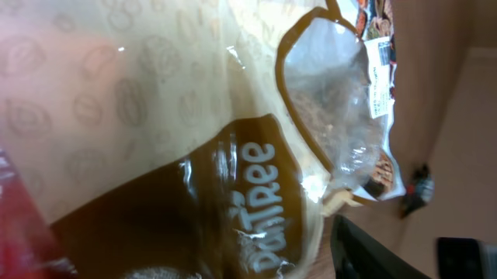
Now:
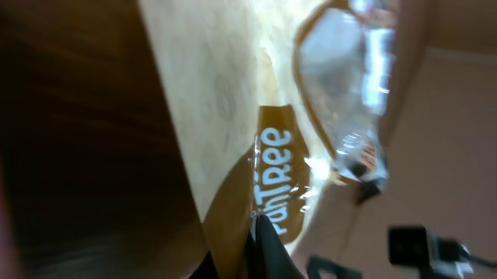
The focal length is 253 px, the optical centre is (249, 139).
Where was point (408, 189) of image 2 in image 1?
[462, 203]
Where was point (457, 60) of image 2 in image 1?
out of view
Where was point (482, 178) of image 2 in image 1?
out of view
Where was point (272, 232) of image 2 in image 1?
on the gripper
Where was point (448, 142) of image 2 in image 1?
out of view
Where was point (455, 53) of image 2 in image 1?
out of view
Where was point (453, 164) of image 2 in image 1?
out of view
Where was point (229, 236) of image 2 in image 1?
on the gripper
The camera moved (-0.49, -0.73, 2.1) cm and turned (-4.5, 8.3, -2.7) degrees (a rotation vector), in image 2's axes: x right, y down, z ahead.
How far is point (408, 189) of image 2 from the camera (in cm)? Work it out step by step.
In image 1: (462, 203)
Lens distortion: small
With the camera's turn undone = (462, 203) rotated by (4.5, -8.3, 2.7) degrees = (401, 185)
Shift in x = 401 - 408 = -7 px, too small to triangulate
Depth ~ 71.8 cm
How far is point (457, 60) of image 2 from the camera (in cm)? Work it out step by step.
In image 1: out of view, so can't triangulate
Depth ~ 70.9 cm
